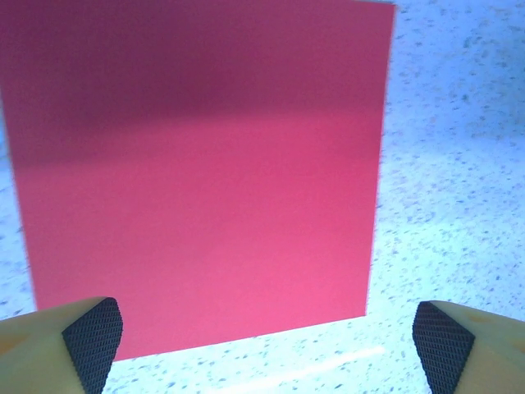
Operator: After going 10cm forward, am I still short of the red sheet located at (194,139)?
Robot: No.
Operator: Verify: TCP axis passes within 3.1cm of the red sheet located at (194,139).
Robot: No.
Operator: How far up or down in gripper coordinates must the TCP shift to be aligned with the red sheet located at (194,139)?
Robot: 2.6cm up.
